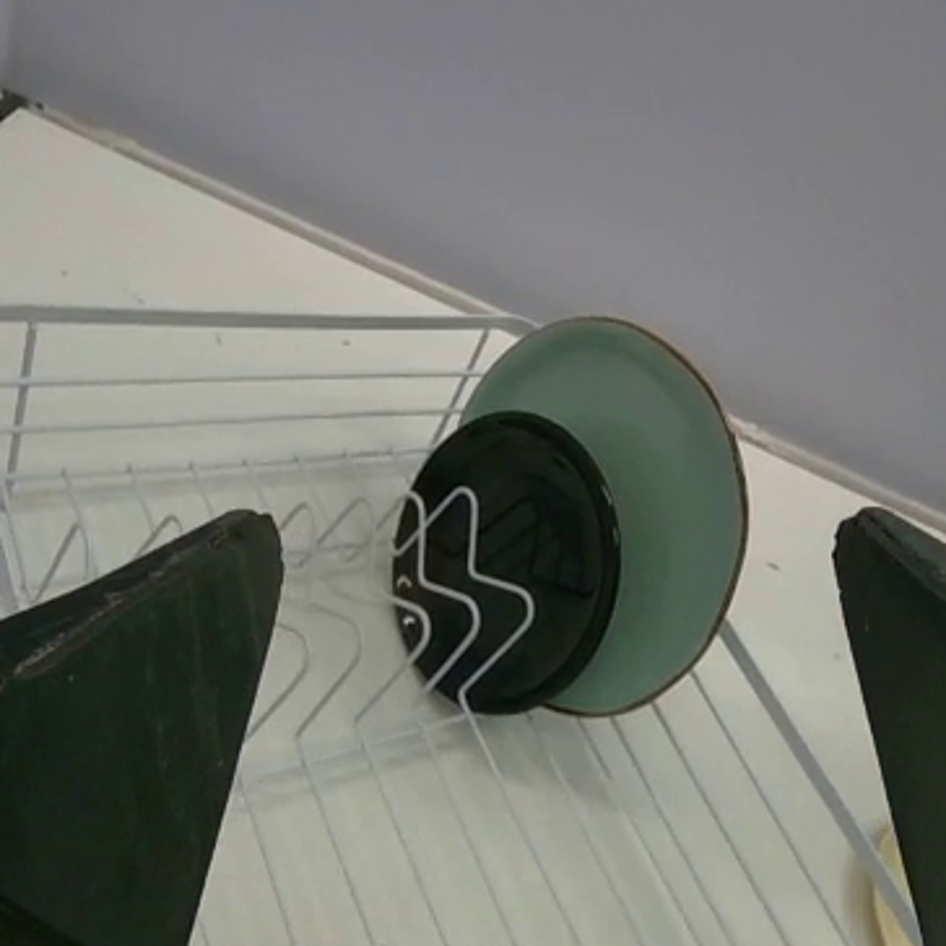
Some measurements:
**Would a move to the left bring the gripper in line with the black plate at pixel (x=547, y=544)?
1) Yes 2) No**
1) Yes

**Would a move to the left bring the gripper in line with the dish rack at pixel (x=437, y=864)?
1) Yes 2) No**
1) Yes

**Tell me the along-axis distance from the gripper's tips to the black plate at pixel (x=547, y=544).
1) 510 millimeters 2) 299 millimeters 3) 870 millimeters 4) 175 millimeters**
4) 175 millimeters

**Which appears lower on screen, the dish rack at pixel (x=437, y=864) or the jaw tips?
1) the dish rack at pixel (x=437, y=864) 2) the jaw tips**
1) the dish rack at pixel (x=437, y=864)

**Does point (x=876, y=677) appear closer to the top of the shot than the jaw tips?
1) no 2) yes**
1) no

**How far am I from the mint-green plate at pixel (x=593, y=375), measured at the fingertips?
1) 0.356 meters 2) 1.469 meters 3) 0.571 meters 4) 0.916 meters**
1) 0.356 meters

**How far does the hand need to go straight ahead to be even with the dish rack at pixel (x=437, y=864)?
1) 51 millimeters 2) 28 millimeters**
1) 51 millimeters

